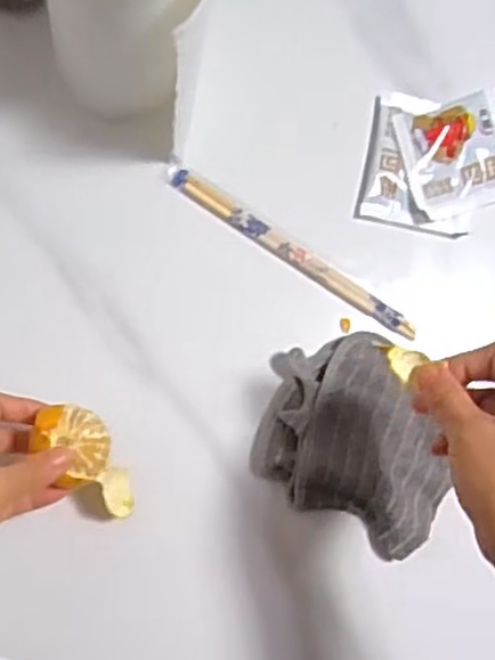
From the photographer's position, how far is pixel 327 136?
0.572 m

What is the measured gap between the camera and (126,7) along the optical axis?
40.8cm

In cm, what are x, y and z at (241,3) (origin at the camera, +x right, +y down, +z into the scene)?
(-0.7, -21.8, 57.2)

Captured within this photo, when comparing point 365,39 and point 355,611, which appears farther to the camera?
point 365,39

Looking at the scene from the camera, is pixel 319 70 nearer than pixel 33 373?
No

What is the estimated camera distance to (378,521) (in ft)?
1.712

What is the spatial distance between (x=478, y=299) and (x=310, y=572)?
227 millimetres

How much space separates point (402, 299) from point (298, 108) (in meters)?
0.150

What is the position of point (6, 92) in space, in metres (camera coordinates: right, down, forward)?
(-0.161, -0.155, 0.534)

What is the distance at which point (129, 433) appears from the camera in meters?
0.517

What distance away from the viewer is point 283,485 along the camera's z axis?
52.1 cm

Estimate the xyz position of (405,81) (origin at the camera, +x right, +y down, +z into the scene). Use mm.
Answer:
(108, -170, 591)

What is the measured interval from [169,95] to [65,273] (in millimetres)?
141

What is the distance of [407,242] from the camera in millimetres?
567

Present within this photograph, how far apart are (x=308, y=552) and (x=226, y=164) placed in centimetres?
27.1

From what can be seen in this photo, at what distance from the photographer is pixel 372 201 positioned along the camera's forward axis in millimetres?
566

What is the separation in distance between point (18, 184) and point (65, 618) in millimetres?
290

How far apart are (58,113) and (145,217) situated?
0.288ft

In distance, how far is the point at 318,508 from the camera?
52.2cm

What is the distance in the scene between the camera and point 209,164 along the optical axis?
1.814 feet
